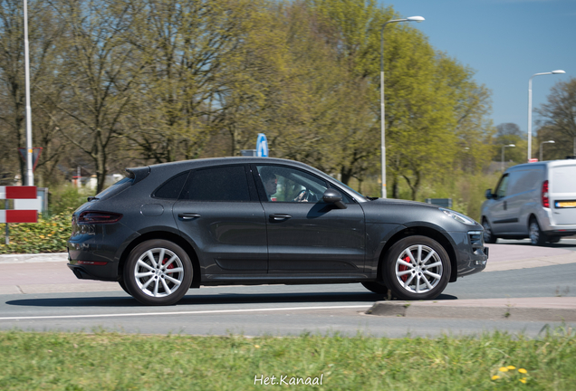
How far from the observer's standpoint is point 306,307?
7.36 meters

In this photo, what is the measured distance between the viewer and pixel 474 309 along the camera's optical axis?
6.44 m

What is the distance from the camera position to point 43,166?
34.5 meters

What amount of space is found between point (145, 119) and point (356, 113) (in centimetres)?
1284

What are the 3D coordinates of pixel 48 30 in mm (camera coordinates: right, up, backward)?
(-9866, 6808, -27453)

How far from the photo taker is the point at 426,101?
3616cm

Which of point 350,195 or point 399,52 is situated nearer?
point 350,195

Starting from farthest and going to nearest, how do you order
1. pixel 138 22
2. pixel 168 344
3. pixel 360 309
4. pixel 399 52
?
pixel 399 52, pixel 138 22, pixel 360 309, pixel 168 344

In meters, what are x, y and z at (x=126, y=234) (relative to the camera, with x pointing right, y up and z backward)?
(-1.74, -0.42, -7.16)

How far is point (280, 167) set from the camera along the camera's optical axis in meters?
7.53

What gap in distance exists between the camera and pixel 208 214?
729cm

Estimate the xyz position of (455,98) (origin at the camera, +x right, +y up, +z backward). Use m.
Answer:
(11.79, 6.87, -47.03)

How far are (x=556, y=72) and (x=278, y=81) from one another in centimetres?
1732

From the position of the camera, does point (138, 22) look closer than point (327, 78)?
Yes

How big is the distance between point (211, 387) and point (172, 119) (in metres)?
19.2

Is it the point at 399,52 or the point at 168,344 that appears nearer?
the point at 168,344

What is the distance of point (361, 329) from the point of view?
229 inches

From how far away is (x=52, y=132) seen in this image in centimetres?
3198

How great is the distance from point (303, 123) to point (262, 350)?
22085 millimetres

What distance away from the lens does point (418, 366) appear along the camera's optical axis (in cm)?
425

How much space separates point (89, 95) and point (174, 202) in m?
19.6

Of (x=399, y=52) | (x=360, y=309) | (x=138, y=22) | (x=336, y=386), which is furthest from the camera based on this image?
(x=399, y=52)

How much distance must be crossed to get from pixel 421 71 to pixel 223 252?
102 feet
